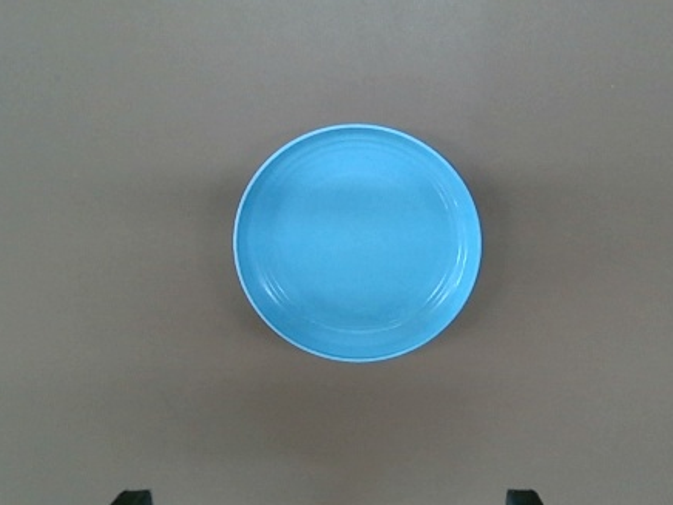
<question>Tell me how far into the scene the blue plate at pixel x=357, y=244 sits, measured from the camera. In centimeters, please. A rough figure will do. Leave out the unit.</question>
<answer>50</answer>
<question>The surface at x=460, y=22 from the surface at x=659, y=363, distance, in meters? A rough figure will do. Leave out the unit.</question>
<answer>0.34</answer>
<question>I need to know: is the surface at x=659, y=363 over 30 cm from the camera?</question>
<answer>Yes.</answer>
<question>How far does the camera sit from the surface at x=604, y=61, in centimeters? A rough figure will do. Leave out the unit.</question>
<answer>45</answer>
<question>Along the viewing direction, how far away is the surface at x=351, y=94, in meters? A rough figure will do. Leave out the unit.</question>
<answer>0.47</answer>
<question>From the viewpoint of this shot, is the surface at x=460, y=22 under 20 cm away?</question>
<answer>No.</answer>
